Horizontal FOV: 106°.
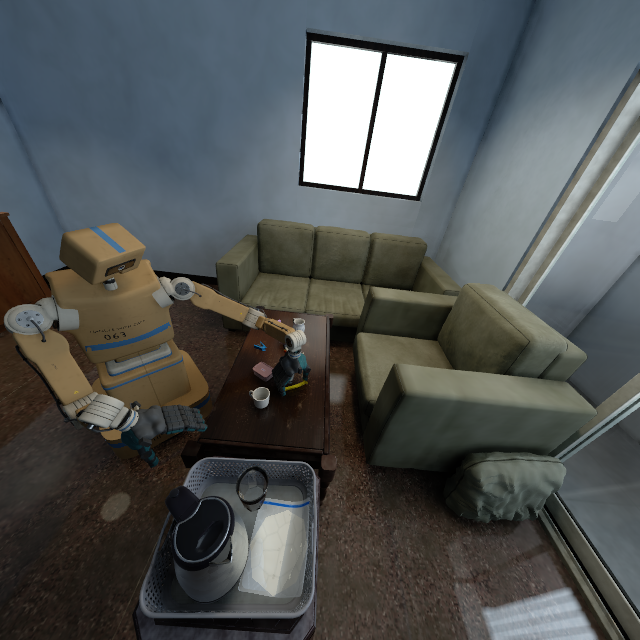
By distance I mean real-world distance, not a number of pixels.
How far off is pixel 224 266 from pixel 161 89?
1.55 meters

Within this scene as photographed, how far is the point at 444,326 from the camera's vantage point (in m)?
1.64

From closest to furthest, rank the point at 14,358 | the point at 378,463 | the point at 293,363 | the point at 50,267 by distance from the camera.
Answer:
the point at 293,363
the point at 378,463
the point at 14,358
the point at 50,267

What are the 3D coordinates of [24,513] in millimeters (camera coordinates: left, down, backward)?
(1264, 828, -1020)

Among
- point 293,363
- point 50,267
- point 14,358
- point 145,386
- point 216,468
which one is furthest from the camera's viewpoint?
point 50,267

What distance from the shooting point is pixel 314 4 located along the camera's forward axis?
64.75 inches

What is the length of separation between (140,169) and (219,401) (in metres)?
2.44

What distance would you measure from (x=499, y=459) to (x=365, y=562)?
73.3cm

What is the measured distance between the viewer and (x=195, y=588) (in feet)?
1.56

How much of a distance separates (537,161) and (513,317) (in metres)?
1.07

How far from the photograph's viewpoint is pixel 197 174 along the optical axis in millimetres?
2237

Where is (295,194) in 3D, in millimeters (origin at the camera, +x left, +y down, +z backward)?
(236, -1211, -2301)

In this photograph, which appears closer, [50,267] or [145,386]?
[145,386]

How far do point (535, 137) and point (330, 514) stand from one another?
2.46m

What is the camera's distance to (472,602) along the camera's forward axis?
0.95 m

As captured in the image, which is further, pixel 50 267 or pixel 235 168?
pixel 50 267

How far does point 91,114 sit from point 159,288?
227.9 cm

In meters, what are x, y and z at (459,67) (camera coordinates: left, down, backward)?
(-1.074, -1.944, -1.836)

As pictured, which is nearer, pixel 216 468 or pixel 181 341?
pixel 216 468

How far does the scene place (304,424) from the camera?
1.05m

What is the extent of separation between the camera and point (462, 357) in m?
1.39

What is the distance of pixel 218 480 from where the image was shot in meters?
0.74

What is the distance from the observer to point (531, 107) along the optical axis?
1539 mm
